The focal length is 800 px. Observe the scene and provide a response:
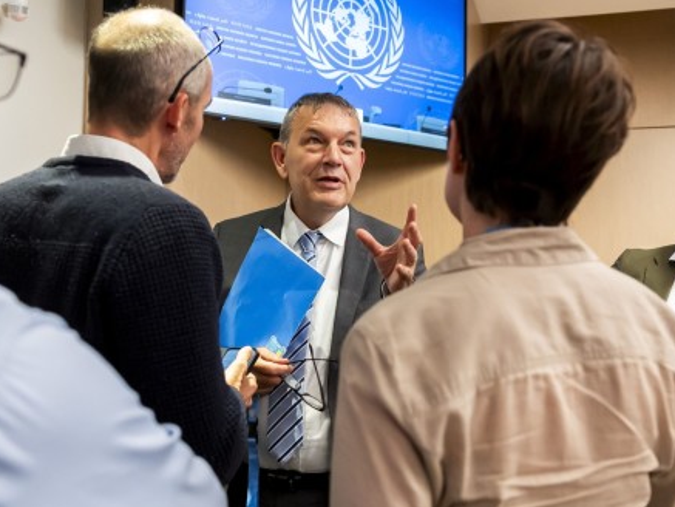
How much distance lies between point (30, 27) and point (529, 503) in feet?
8.44

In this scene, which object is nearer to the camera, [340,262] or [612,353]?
[612,353]

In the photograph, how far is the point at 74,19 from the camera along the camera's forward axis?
3129 mm

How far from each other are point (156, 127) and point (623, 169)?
4384mm

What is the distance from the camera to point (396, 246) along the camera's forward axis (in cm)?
203

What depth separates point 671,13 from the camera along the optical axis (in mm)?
5093

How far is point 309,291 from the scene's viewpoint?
1.78 m

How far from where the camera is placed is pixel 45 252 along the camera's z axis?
4.09 ft

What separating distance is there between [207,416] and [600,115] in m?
0.71

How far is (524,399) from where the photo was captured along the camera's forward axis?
3.13 ft

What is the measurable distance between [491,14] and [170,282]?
4.09m

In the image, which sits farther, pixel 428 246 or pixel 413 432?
pixel 428 246

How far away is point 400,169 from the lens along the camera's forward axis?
4.32m

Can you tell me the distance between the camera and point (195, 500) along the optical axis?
27.7 inches

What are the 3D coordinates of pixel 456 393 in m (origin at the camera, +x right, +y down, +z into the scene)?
(0.14, 0.16, 0.93)

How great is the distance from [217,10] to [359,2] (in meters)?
0.76

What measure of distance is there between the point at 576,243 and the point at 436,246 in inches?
136

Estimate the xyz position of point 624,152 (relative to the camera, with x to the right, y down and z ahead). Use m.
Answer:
(1.89, -0.67, 5.19)

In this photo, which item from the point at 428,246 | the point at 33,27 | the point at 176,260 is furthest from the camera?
the point at 428,246

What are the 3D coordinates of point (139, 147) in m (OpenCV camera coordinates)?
(-0.34, -0.18, 1.41)

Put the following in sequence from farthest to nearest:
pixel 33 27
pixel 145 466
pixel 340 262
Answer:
1. pixel 33 27
2. pixel 340 262
3. pixel 145 466

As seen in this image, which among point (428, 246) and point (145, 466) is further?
point (428, 246)

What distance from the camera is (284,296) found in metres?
1.78
